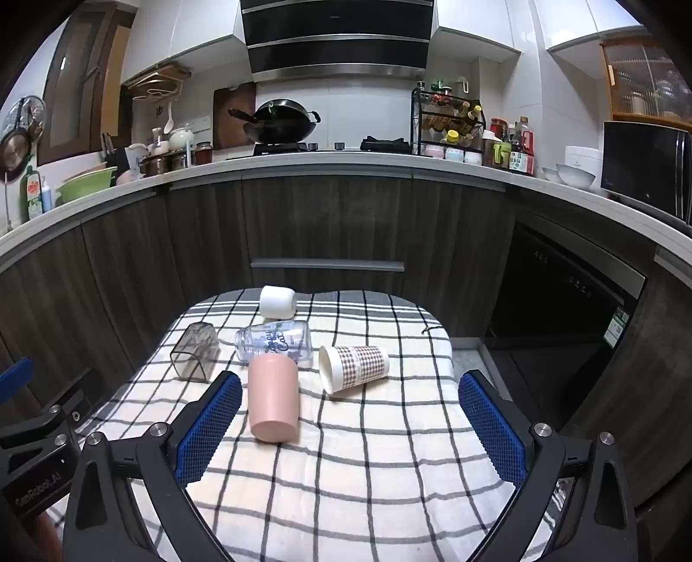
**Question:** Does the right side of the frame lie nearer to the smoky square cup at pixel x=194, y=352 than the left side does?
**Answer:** no

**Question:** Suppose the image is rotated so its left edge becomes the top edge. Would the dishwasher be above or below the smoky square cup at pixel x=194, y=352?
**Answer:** below

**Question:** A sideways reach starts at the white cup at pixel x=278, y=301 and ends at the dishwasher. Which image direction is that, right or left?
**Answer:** right

